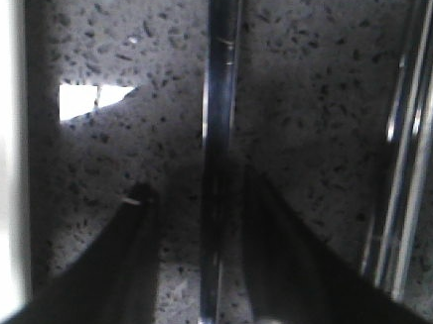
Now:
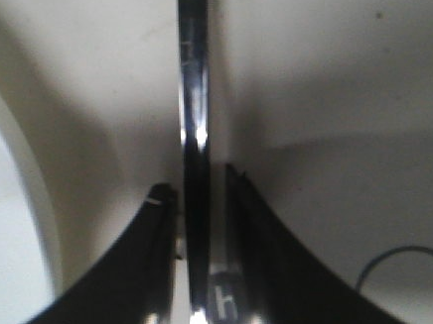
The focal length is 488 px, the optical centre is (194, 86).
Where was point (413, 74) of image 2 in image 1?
out of view
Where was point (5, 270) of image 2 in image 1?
out of view
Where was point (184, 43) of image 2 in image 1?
moved
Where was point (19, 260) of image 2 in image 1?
out of view
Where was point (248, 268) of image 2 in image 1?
on the gripper
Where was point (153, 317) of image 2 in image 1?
on the gripper
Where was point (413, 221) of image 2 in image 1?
out of view
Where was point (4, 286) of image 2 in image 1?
out of view
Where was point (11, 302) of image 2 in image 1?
out of view
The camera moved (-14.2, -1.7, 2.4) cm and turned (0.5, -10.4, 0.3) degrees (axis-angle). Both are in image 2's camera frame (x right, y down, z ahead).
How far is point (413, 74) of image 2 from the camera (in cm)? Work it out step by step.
In image 1: out of view, so can't triangulate
Estimated depth ≈ 11.2 cm
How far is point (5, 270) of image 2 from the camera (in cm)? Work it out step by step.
In image 1: out of view, so can't triangulate
Estimated depth ≈ 13.9 cm
